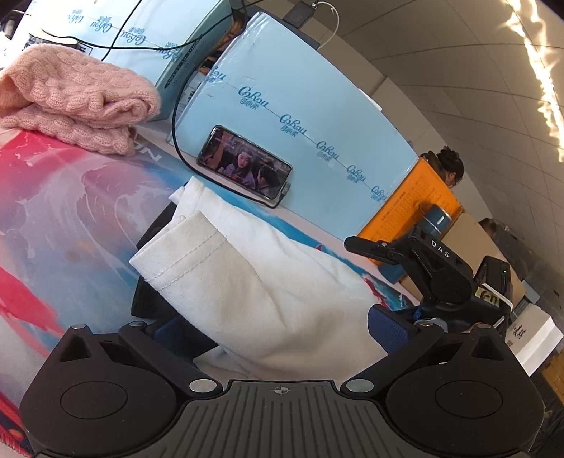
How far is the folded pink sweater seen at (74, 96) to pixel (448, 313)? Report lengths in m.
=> 0.413 meters
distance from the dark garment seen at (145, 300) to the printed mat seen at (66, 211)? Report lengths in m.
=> 0.100 meters
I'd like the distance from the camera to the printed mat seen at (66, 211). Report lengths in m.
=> 0.144 meters
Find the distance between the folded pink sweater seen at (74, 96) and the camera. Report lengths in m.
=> 0.178 meters
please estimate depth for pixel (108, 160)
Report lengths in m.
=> 0.234 meters
